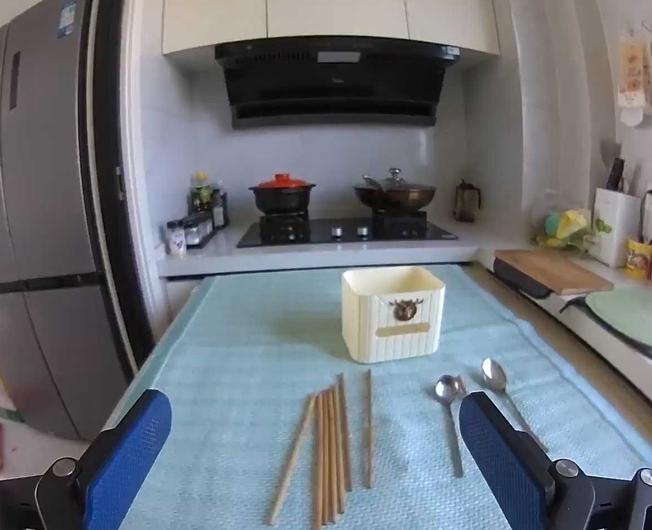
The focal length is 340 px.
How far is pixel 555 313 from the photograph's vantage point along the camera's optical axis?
0.649 metres

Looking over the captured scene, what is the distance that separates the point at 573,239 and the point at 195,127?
158.2cm

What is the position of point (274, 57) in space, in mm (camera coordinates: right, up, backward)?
(-177, 765, -1095)

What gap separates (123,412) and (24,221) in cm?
93.7

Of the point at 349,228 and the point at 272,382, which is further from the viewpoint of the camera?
the point at 349,228

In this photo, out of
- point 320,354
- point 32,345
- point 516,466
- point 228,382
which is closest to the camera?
point 516,466

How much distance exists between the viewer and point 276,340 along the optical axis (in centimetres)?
64.7

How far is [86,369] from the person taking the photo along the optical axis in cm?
101.6

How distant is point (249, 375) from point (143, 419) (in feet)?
1.577

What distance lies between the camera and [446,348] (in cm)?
59.6

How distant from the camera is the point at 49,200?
2.769 feet

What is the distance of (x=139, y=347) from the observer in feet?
3.263

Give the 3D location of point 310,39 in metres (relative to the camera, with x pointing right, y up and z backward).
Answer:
(-0.045, 0.790, -1.021)

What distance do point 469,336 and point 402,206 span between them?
2.211 ft

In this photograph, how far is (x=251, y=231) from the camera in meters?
1.315

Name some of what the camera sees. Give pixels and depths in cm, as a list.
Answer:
- pale blue mat (233, 351): 61.0 cm
- chopsticks (329, 450): 37.4 cm

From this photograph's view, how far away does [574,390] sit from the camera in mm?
436

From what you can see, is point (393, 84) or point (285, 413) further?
point (393, 84)
